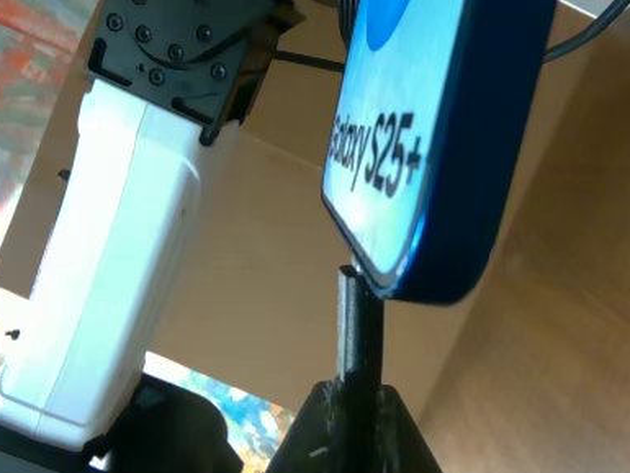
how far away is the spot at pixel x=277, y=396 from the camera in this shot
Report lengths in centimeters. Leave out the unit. 91
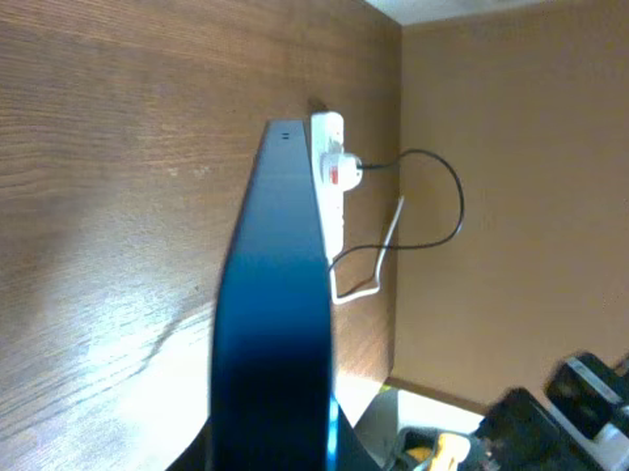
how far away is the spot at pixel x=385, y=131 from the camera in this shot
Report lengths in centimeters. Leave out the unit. 86
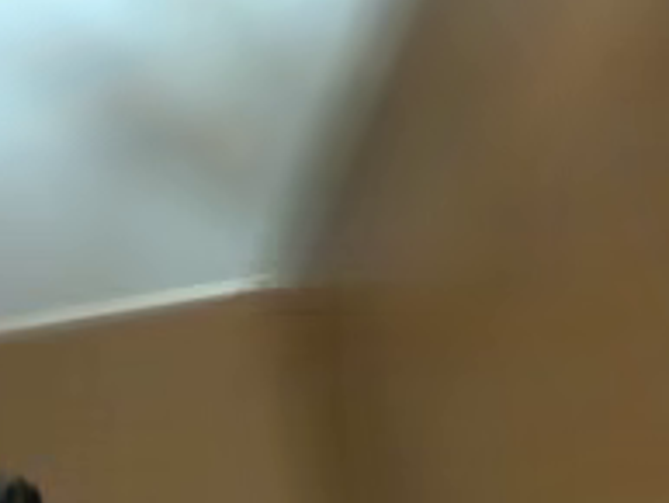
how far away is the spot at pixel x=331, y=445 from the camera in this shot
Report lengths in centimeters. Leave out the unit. 88
